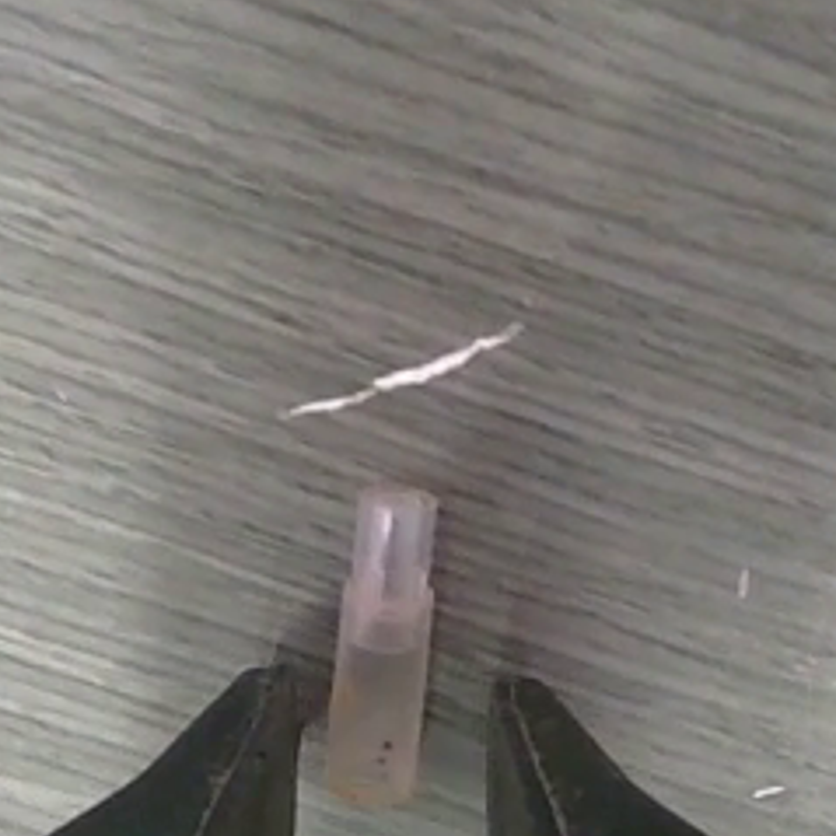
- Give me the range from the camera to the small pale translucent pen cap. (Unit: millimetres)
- Around 149 millimetres.
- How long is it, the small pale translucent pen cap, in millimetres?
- Around 37 millimetres.
